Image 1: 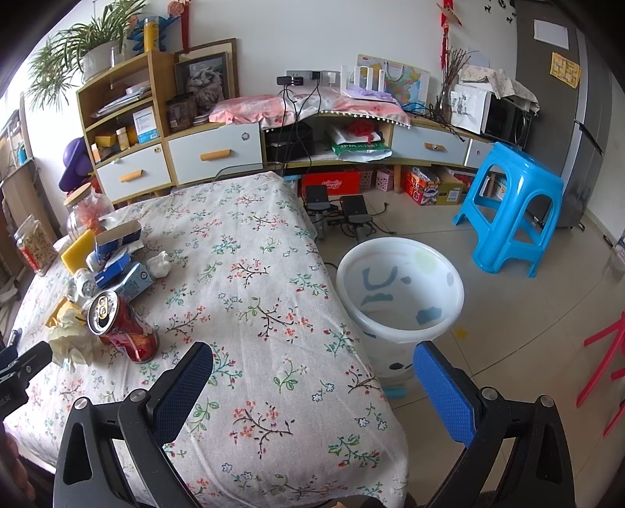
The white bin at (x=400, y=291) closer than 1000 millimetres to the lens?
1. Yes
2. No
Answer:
1.
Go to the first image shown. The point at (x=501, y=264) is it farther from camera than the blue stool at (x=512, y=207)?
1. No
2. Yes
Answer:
2.
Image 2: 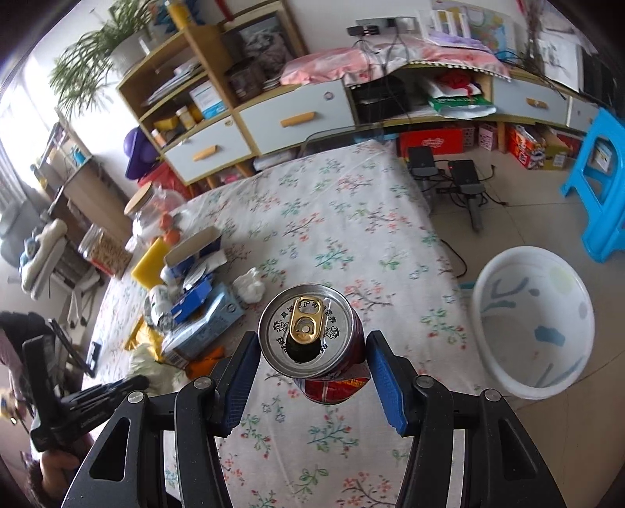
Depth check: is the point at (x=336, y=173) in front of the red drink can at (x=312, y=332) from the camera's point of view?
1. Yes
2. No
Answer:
2.
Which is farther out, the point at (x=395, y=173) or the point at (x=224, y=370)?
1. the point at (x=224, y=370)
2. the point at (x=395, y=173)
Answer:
2.
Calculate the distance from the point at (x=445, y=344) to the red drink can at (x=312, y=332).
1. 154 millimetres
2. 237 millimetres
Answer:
1.
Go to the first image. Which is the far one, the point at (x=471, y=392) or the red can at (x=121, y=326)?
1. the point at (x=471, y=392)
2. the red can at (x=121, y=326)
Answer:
2.
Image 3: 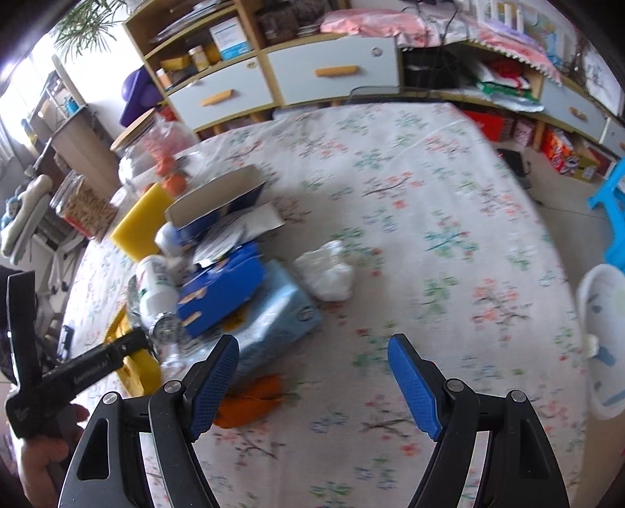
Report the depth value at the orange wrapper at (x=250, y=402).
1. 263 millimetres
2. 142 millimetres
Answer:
2.
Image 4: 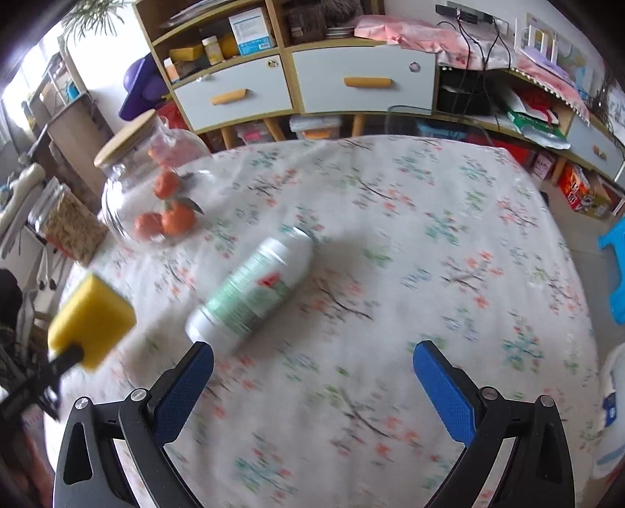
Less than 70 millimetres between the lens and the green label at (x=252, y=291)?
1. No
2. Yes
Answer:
1.
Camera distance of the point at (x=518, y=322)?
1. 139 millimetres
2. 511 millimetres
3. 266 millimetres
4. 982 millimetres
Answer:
1.
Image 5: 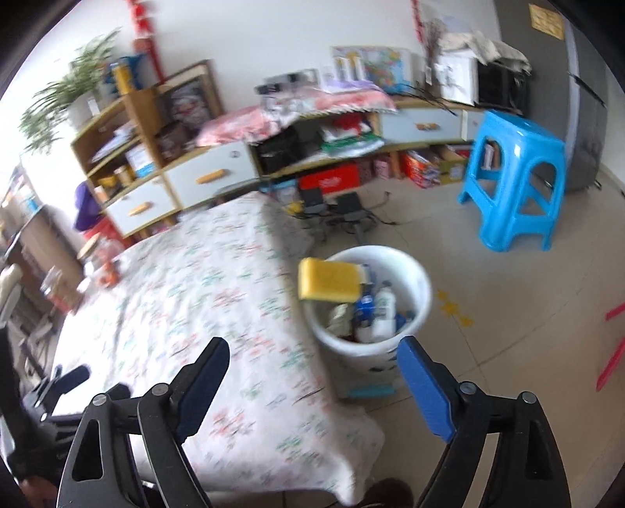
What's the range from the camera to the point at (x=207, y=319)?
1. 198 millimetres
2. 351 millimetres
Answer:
2.
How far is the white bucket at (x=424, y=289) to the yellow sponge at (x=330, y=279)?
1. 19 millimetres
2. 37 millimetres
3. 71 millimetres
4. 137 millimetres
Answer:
4.
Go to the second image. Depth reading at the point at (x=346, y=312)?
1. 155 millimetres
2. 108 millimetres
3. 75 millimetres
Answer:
2.
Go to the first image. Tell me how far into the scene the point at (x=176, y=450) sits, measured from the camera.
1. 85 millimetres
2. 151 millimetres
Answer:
2.
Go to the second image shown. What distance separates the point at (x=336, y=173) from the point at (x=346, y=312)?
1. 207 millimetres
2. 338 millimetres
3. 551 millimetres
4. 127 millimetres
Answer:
2.
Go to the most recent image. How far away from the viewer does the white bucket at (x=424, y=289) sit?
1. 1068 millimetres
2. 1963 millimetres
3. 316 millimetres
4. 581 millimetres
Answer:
3.
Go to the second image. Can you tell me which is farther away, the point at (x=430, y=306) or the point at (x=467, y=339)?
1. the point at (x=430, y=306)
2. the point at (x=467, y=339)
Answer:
1.
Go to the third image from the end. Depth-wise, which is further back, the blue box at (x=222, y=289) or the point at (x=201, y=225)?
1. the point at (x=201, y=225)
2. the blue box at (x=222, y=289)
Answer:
1.
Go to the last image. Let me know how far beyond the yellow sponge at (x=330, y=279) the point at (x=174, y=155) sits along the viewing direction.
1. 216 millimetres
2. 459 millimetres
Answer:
2.
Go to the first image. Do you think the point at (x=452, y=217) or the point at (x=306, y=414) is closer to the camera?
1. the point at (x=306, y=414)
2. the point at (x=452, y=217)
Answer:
1.
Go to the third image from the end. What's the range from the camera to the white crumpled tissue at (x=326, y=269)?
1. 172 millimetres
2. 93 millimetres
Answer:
1.
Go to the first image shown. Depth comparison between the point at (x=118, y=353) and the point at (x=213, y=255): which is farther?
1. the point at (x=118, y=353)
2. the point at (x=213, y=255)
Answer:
2.
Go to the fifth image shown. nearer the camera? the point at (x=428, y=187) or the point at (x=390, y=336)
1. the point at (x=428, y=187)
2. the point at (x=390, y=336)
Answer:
2.
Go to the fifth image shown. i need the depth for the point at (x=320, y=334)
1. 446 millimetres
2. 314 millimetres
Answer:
2.
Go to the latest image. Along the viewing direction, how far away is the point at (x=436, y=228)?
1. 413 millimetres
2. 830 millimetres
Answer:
2.
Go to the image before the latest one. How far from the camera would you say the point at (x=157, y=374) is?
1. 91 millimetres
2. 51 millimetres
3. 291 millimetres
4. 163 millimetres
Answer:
4.
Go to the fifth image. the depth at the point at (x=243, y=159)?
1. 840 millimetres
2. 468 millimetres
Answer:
1.
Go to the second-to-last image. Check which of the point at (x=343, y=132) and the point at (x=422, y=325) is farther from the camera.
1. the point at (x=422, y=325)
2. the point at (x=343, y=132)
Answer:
2.
